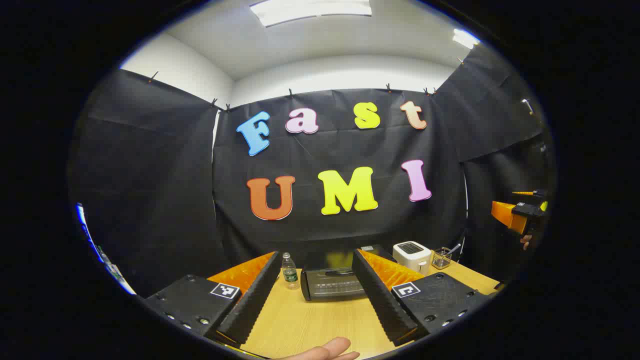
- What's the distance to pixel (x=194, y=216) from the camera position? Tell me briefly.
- The estimated depth of pixel (x=194, y=216) from the camera is 0.699 m.
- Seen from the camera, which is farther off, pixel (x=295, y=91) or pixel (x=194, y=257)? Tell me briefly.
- Of pixel (x=295, y=91) and pixel (x=194, y=257), the camera is farther from pixel (x=295, y=91).
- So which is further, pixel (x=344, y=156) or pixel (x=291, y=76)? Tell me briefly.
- Of the two, pixel (x=344, y=156) and pixel (x=291, y=76), the farther is pixel (x=291, y=76).
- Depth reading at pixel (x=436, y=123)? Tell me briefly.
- The estimated depth of pixel (x=436, y=123) from the camera is 0.857 m.
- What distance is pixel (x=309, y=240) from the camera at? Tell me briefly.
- Pixel (x=309, y=240) sits 0.843 m from the camera.
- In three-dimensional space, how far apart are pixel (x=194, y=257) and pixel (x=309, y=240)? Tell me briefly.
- As the crow flies, pixel (x=194, y=257) to pixel (x=309, y=240) is 0.705 m.
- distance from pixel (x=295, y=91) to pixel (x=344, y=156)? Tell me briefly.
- The segment joining pixel (x=295, y=91) and pixel (x=344, y=156) has a length of 0.705 m.
